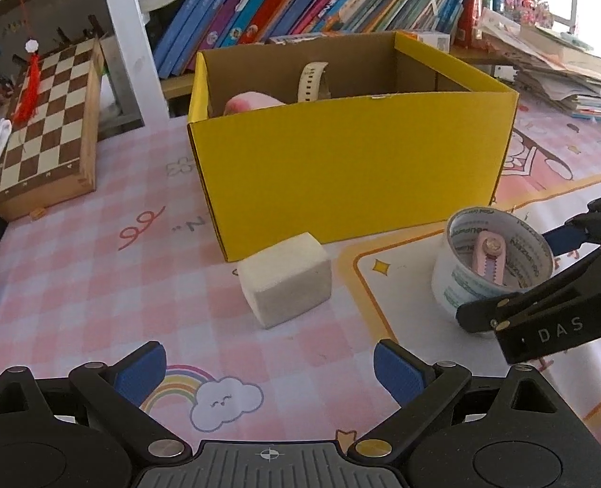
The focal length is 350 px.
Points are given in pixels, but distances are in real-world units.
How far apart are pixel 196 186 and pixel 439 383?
0.31 m

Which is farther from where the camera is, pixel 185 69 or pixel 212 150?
pixel 185 69

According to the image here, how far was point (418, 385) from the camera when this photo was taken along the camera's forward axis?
0.10 metres

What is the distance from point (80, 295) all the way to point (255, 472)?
0.26m

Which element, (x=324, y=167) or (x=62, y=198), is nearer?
(x=324, y=167)

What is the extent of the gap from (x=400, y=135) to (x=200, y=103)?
137mm

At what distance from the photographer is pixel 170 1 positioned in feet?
1.31

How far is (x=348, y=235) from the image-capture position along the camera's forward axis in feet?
0.89

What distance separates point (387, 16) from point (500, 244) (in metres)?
0.52

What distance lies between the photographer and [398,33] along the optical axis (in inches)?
13.97

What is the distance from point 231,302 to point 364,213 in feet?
0.38

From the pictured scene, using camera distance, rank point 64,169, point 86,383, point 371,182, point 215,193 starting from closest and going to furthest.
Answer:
point 86,383 < point 215,193 < point 371,182 < point 64,169

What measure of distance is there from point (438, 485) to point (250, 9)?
61.4cm

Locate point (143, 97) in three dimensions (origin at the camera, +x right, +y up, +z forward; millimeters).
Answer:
(-225, 218, 449)

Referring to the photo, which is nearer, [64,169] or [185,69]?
[64,169]

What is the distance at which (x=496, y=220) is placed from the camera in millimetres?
231

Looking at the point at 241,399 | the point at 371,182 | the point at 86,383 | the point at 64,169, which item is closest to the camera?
the point at 86,383

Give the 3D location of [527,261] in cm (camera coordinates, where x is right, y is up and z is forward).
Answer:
(16.2, -1.0, 21.4)

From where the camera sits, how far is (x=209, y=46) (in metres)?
0.50

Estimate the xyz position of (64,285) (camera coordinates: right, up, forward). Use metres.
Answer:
(-0.206, -0.035, 0.258)

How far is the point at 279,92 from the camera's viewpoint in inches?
15.09

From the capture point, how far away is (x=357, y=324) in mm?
222

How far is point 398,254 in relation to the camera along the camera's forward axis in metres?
0.26
